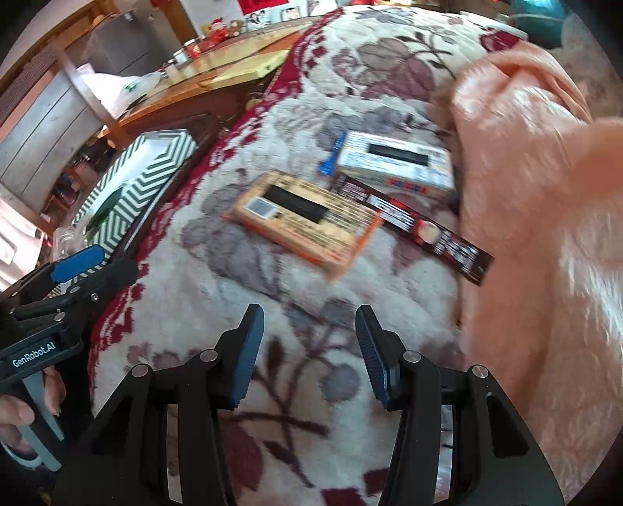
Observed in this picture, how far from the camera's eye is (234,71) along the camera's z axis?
1.498 ft

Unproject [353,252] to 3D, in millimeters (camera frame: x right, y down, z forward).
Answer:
(30, -2, 155)

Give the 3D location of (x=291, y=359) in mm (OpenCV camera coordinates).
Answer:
(-11, 70, 151)

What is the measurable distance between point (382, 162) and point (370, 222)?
0.063 meters

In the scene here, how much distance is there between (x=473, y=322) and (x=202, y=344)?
0.659 ft

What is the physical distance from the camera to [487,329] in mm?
124

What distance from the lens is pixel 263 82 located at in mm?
459

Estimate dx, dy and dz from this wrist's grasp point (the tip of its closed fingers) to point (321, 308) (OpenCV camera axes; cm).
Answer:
(0.7, -0.1, 2.6)

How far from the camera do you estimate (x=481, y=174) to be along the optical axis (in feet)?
0.502

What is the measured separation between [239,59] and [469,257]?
0.782 metres

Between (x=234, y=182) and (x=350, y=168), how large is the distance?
126 mm

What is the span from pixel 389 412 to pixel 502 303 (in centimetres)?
10.8

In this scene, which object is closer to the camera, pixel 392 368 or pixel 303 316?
pixel 392 368

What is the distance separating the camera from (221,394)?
0.205 feet

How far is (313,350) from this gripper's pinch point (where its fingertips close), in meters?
0.036

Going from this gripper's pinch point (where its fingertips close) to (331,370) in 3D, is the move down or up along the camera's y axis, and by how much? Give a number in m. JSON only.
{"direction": "down", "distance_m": 0.039}

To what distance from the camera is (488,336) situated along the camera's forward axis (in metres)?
0.122

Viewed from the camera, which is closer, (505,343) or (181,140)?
(505,343)

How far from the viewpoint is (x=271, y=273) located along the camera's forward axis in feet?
0.556

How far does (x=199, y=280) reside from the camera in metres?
0.194

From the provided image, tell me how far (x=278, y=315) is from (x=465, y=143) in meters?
0.238

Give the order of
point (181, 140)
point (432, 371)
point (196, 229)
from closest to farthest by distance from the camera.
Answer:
point (432, 371)
point (196, 229)
point (181, 140)

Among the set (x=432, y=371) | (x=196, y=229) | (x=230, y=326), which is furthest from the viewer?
(x=196, y=229)

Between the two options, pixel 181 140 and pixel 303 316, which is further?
pixel 181 140

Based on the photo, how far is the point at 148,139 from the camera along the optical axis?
0.368 metres

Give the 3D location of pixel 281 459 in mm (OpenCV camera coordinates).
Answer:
(-18, 141, 121)

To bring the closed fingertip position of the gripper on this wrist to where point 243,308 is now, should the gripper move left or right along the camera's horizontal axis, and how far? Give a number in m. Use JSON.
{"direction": "left", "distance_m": 0.050}
